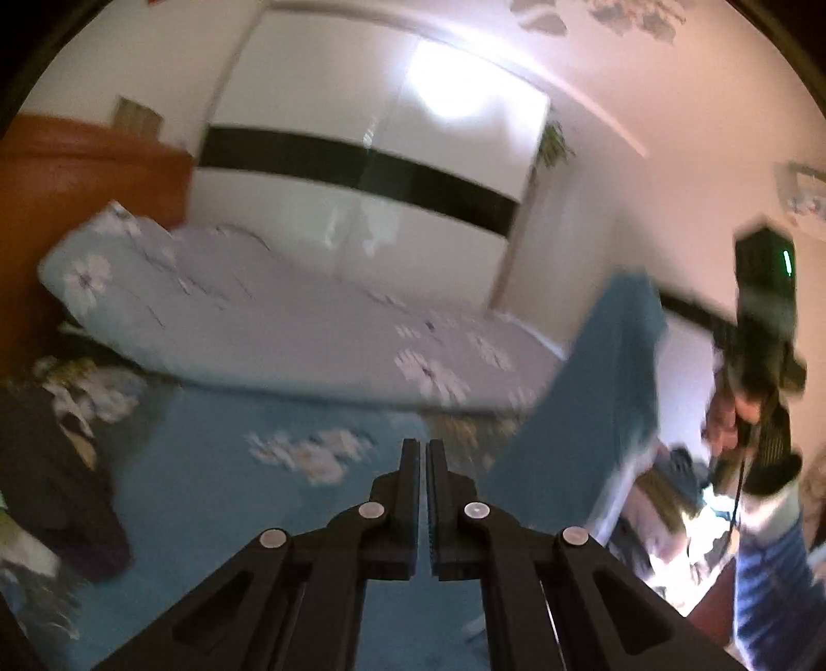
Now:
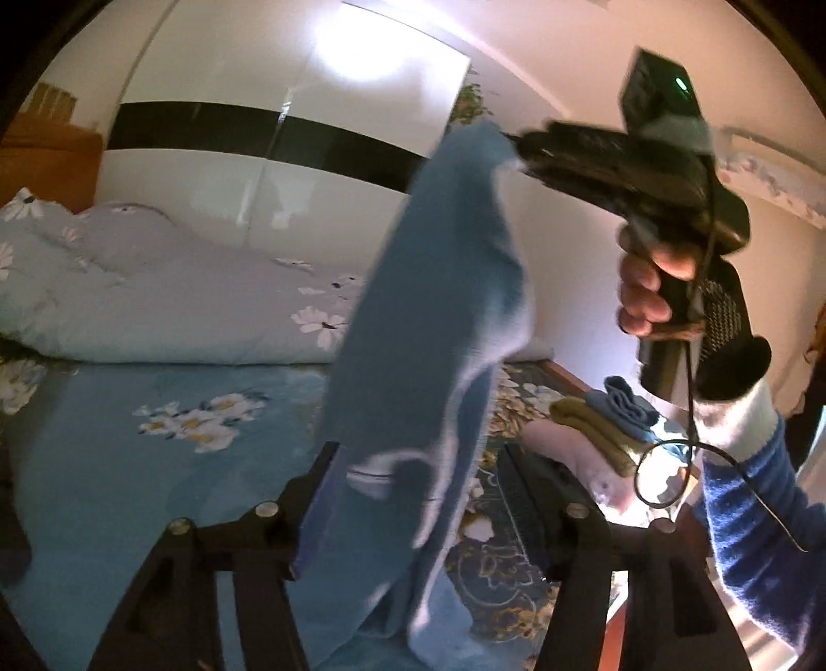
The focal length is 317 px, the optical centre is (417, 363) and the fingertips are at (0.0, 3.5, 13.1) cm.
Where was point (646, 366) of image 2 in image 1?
[713, 471]
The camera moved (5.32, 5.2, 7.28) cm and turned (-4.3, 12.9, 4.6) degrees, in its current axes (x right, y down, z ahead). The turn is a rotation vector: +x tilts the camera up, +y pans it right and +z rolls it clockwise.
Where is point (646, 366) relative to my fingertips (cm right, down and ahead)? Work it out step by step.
Match in image 1: (713, 471)
Lens distortion: too large to triangulate
Depth ≈ 15.6 cm
Right of the camera ≈ 13.9 cm
Down from the camera ≈ 0.2 cm
Offset = (right, down, depth) − fingertips = (13.9, 0.2, 15.6) − (0.0, 3.5, 13.1) = (13.9, -3.3, 2.5) cm
Between the fingers? no
